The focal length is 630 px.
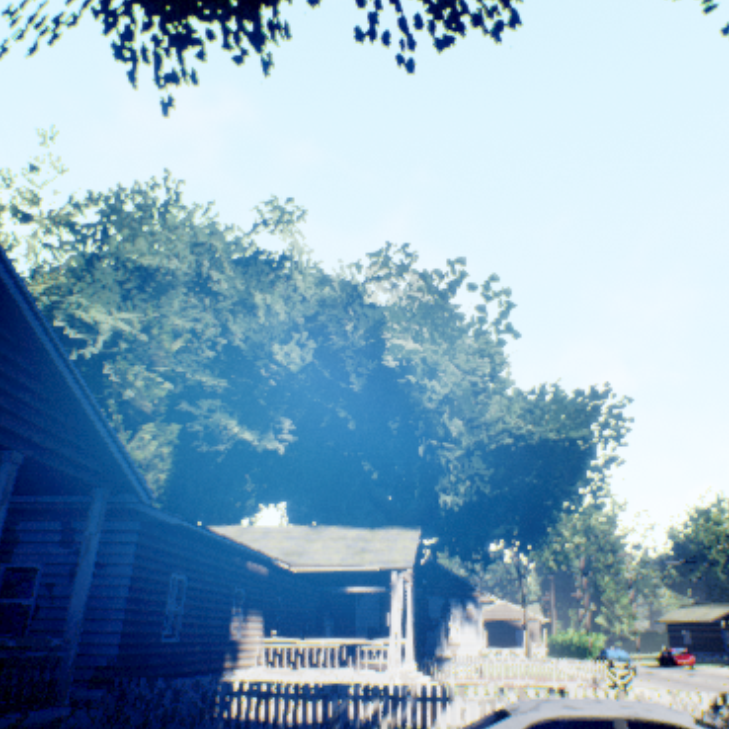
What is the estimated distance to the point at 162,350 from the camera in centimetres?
3158

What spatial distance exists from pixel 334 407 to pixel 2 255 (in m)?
23.2

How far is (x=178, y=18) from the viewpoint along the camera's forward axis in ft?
33.4

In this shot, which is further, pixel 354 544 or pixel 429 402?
pixel 429 402

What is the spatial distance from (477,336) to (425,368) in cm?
487

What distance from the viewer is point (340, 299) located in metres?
33.6

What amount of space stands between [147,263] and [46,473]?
24.4 meters

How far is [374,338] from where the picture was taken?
32317mm

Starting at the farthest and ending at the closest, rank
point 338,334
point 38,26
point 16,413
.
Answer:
point 338,334 → point 38,26 → point 16,413

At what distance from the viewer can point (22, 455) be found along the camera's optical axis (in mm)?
9324

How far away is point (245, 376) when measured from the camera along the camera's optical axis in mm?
32885

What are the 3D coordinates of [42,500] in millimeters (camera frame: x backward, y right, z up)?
(-12102, -5955, -2547)

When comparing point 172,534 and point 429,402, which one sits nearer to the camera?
point 172,534

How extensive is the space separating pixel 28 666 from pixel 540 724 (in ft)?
25.1

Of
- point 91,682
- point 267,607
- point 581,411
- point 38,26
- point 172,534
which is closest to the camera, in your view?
point 38,26

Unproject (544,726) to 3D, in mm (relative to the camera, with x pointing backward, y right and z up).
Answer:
(-5584, 1616, -3229)

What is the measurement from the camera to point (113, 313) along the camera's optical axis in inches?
1273

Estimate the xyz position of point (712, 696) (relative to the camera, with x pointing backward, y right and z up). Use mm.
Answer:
(-11897, 6722, -6407)

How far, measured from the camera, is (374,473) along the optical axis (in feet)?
93.0

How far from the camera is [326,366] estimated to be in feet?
105

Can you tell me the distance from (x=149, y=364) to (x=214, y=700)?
70.2ft

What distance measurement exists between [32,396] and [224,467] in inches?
1240

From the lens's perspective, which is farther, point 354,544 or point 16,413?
point 354,544
